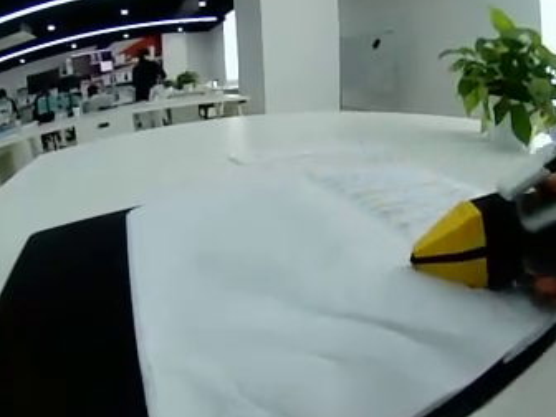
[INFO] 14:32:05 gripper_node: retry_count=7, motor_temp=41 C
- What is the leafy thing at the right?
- A potted plant
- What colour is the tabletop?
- White
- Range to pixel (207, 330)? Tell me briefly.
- Depth: 0.5 feet.
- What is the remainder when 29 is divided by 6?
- The remainder is 5.
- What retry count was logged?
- The logged retry count was 7.
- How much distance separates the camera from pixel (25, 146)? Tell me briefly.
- 8.6 feet from the camera.
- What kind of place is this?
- An open-plan office
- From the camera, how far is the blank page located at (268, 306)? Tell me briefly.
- About 0.6 feet.
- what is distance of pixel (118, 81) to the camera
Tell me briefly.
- About 13.9 feet.
